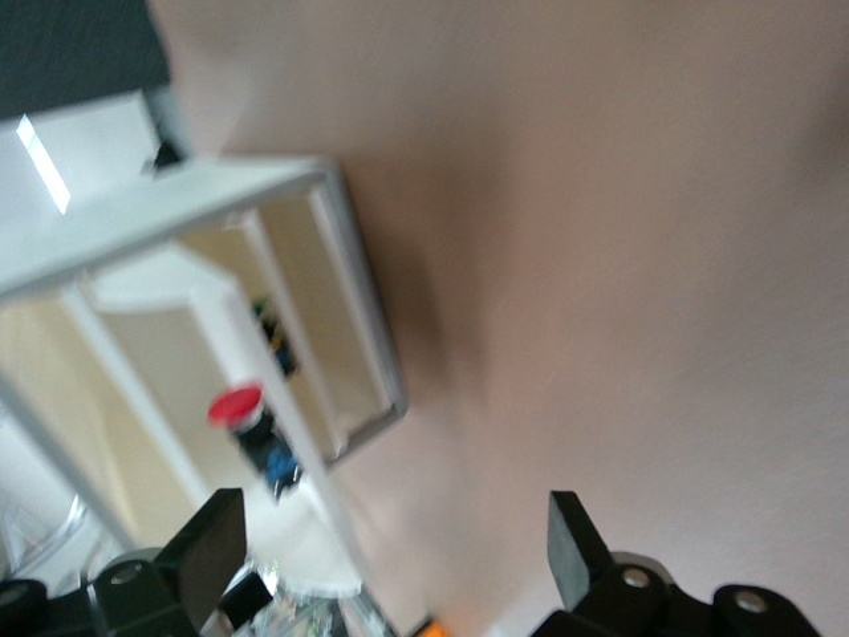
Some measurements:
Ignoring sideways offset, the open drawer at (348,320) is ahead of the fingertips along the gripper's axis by 0.37 meters.
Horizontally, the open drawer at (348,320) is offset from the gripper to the left.
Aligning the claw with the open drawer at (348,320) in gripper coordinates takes 0.07 meters to the left and 0.03 meters up.
